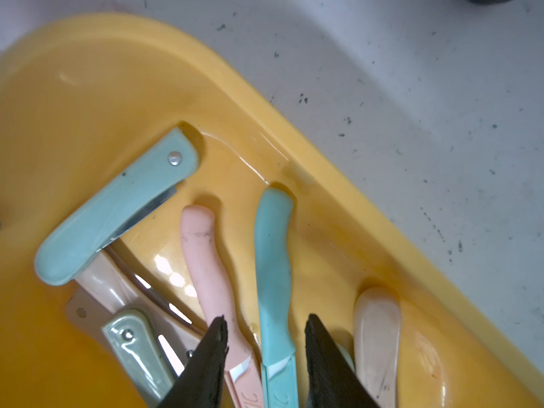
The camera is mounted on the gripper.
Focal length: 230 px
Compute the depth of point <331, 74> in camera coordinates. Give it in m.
~0.118 m

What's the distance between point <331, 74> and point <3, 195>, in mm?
~146 mm

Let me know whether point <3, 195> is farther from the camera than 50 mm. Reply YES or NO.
YES

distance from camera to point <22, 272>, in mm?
~104 mm

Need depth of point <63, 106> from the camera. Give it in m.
~0.073 m

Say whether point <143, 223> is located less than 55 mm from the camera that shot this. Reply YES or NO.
NO

